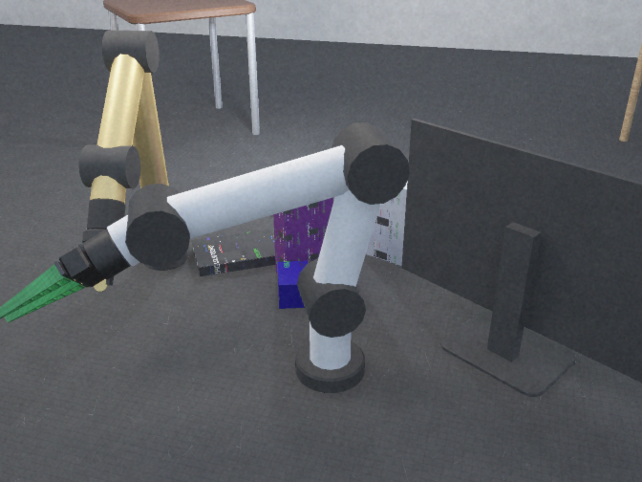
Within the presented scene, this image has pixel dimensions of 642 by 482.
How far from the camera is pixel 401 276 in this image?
4.940 ft

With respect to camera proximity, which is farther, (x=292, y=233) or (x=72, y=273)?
(x=292, y=233)

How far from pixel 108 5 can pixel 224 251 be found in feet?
3.870

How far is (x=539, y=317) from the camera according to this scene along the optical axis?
1.169 metres

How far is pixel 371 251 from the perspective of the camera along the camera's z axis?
1.584 m

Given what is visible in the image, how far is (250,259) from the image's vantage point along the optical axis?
5.020ft

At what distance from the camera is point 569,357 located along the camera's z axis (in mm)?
1230

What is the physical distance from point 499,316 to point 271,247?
607 mm

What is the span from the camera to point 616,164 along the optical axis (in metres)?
2.110

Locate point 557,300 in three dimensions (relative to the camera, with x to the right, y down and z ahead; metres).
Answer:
(0.417, 0.105, 1.128)

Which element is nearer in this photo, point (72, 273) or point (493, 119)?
point (72, 273)

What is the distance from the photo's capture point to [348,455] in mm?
1030

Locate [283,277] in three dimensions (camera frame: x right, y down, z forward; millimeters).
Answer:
(-82, 80, 1386)

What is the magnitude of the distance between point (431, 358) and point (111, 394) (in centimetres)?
60.4

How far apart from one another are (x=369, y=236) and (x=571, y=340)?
416 mm

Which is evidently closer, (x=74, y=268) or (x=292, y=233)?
(x=74, y=268)

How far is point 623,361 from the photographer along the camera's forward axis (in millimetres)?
1074
